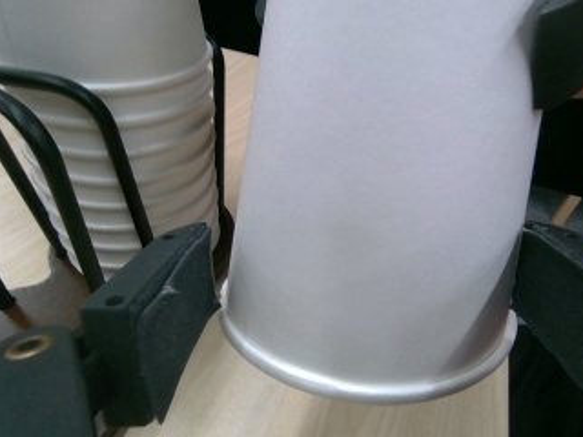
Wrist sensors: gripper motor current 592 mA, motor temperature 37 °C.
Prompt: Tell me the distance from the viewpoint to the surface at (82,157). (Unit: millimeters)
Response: about 167 millimeters

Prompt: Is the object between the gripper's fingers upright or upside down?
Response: It is upside down, with its rim at the bottom.

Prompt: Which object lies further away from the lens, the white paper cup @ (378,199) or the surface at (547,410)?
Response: the surface at (547,410)

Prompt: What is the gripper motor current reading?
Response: The gripper motor current is 592 mA.

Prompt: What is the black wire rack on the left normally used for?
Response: It is used for holding a stack of cups.

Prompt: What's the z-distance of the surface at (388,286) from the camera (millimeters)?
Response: about 76 millimeters

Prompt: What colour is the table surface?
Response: The table surface is a light wood colour.

